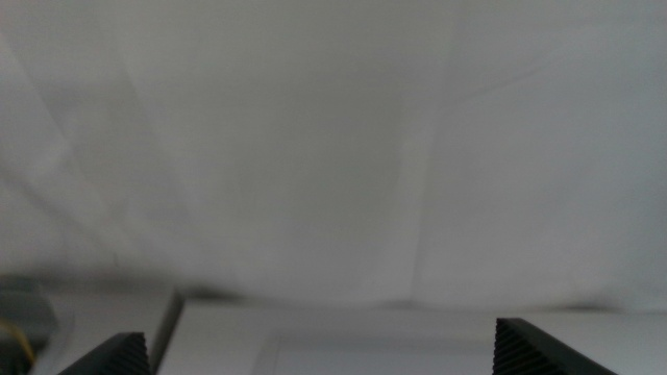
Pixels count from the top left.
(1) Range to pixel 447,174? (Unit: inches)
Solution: 16.0 inches from the camera.
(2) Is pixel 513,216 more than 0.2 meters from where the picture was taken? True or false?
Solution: True.
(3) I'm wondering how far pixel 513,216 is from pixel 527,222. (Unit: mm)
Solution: Roughly 17 millimeters.
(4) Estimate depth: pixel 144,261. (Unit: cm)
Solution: Maybe 57.2 centimeters.
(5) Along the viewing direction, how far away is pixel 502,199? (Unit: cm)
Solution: The depth is 42.2 centimeters.
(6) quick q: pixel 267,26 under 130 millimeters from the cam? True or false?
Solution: False.
